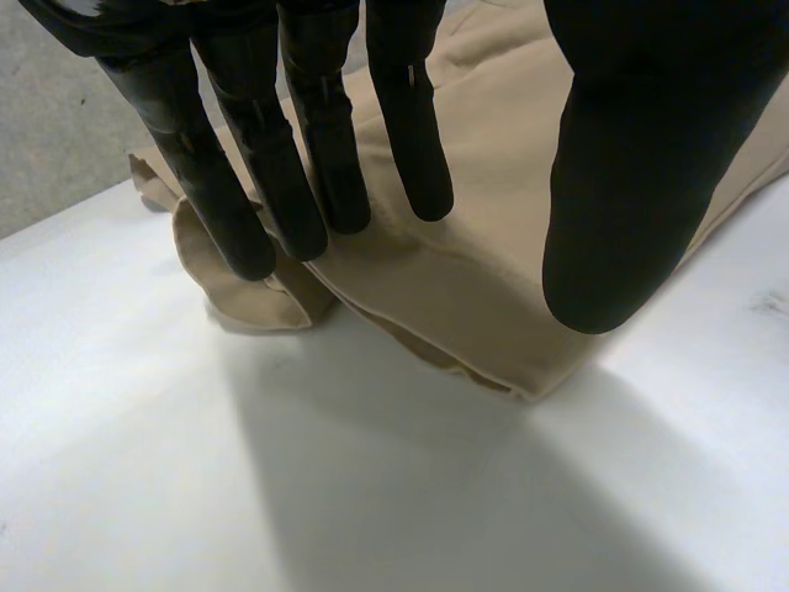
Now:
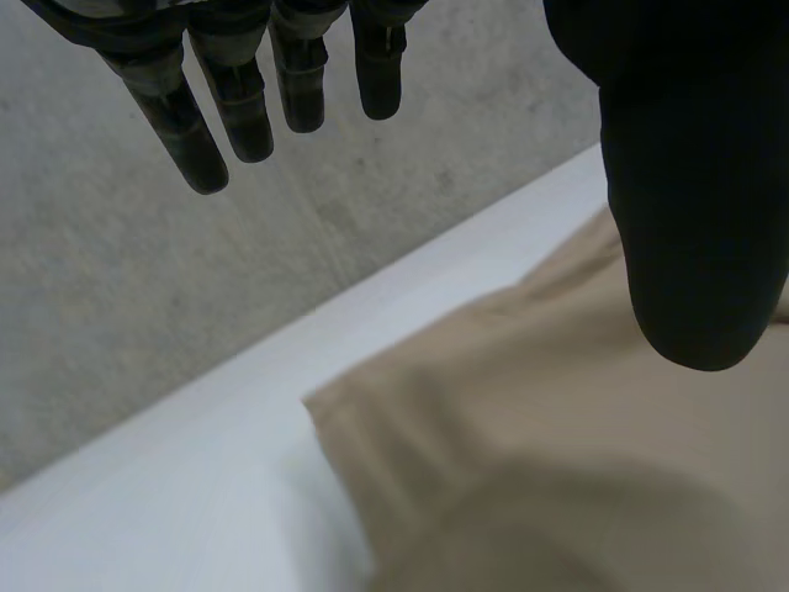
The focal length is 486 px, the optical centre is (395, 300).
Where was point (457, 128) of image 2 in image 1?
out of view
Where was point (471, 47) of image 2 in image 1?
out of view
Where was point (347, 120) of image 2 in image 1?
out of view
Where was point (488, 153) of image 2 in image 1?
out of view
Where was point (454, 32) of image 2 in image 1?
out of view
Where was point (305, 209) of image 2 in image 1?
out of view
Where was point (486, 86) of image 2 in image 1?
out of view
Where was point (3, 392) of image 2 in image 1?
out of view
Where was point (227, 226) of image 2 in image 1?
out of view
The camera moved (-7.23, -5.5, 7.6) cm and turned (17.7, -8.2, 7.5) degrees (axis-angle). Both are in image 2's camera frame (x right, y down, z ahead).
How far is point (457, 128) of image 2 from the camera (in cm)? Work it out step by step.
Same point in image 1: out of view, so can't triangulate
Estimated depth ~ 67.9 cm
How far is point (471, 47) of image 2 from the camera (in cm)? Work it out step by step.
Same point in image 1: out of view, so can't triangulate
Estimated depth ~ 67.9 cm
